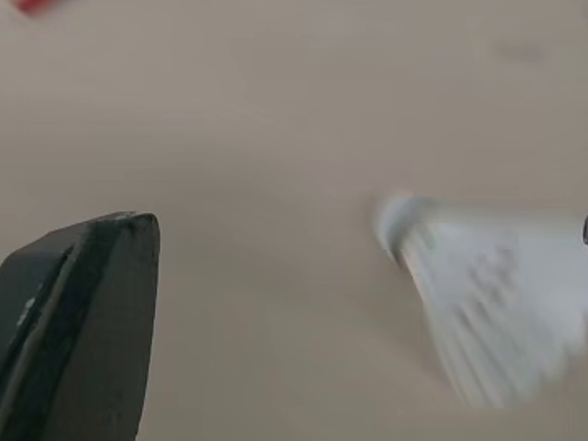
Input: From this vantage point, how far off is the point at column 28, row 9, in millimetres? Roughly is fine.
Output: 465 millimetres
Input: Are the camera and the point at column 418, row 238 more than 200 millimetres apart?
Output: yes
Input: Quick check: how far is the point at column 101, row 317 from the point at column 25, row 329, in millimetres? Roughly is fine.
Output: 12 millimetres
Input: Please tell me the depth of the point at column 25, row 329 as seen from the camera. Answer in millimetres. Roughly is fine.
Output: 64 millimetres
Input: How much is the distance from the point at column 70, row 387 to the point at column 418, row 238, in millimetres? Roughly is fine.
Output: 217 millimetres
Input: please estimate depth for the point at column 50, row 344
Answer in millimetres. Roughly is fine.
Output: 64 millimetres
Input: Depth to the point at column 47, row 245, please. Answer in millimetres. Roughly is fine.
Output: 78 millimetres
